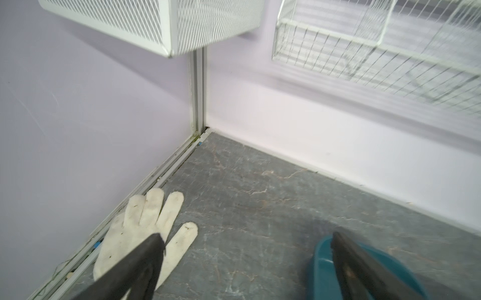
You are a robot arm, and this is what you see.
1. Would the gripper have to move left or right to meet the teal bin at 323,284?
I'd say right.
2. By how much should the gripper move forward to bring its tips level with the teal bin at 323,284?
Around 9.2 cm forward.
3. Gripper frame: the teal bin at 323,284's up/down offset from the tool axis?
Estimate: 23.0 cm down.
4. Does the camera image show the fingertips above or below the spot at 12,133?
The fingertips appear below the spot at 12,133 in the camera image.
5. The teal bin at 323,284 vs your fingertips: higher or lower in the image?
In the image, the teal bin at 323,284 appears lower than the fingertips.
